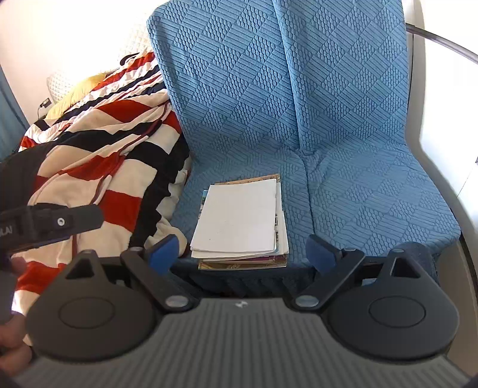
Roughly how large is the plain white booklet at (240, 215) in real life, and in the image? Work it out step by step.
Actual span: about 16.5 cm
Opposite edges: (200, 214), (275, 216)
Span in the image = sqrt((275 - 200)^2 + (216 - 214)^2) = 75 px
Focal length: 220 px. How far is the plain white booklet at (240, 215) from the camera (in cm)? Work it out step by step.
Depth = focal length * actual span / span in the image = 220 * 16.5 / 75 = 48.4 cm
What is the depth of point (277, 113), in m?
0.574
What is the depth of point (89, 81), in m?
1.214
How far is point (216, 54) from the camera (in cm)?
49.1
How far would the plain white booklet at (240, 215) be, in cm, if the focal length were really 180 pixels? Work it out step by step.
Depth = focal length * actual span / span in the image = 180 * 16.5 / 75 = 39.6 cm
